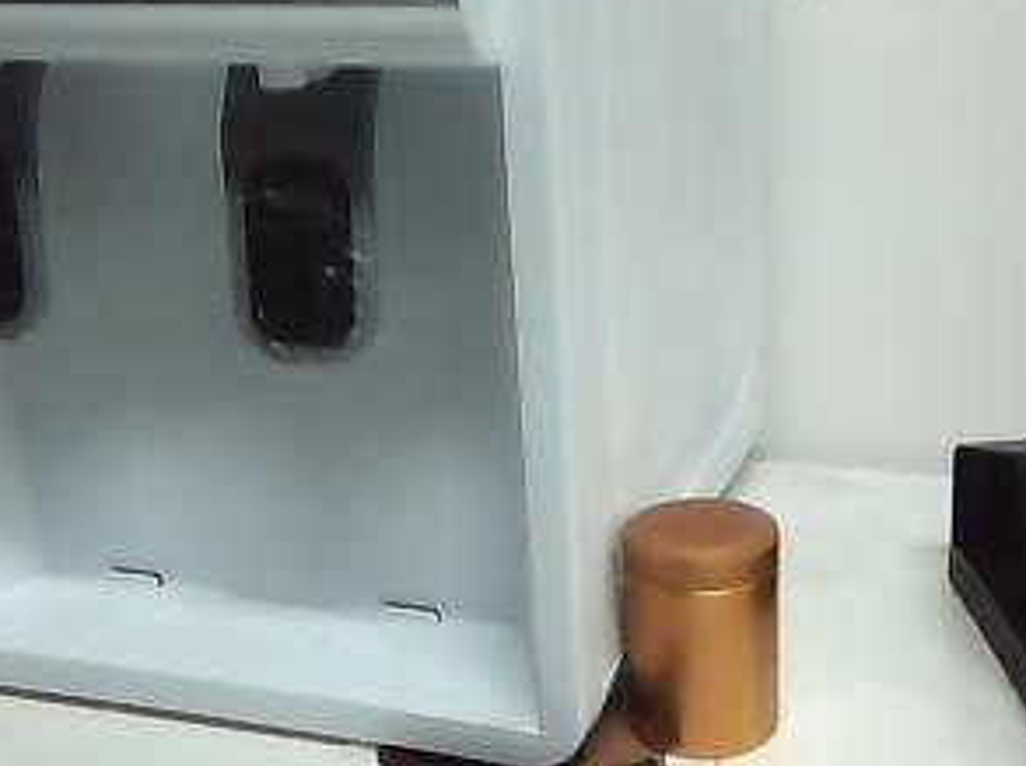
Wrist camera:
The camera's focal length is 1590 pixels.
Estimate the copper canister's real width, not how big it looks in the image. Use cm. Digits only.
4.7
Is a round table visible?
no
